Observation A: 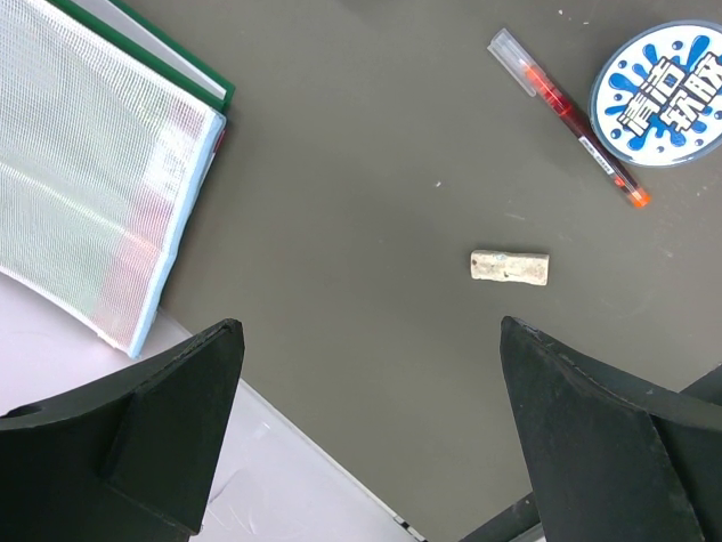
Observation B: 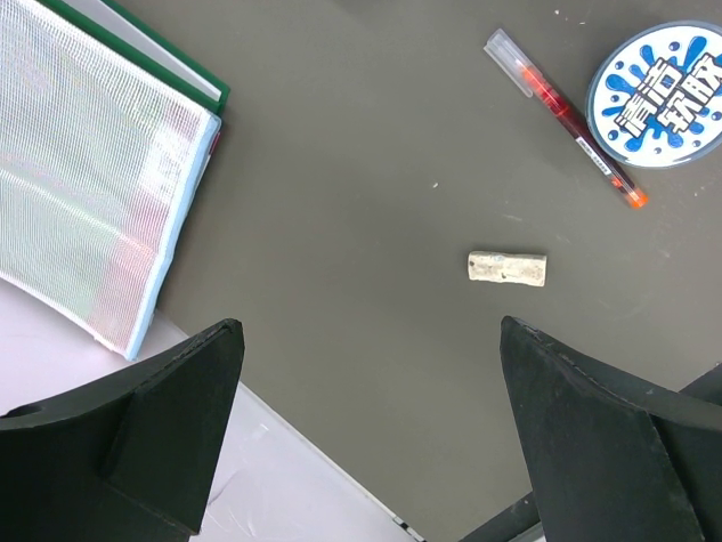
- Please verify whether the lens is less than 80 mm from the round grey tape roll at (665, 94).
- Nope
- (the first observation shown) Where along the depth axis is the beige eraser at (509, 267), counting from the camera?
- Roughly 320 mm
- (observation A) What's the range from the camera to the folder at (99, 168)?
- Roughly 416 mm
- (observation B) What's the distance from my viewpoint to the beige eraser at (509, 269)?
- Roughly 319 mm
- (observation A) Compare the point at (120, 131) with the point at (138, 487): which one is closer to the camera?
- The point at (138, 487)
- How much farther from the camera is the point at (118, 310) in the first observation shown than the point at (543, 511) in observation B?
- 387 mm
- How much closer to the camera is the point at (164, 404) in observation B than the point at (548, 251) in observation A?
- 220 mm
